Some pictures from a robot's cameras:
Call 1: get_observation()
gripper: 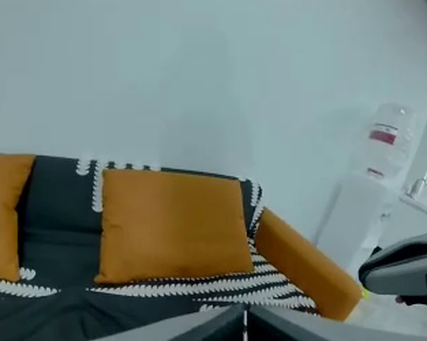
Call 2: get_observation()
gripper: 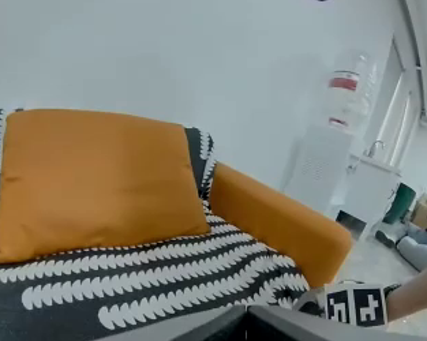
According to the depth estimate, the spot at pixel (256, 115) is 1.039 m from the camera.
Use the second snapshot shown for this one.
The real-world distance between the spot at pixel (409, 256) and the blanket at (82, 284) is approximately 2.765 m.
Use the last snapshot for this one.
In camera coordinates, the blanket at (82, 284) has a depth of 0.316 m.
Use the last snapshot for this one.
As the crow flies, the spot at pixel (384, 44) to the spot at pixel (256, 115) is 1.921 m.
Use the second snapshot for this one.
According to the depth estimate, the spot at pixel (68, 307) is 0.264 m from the camera.
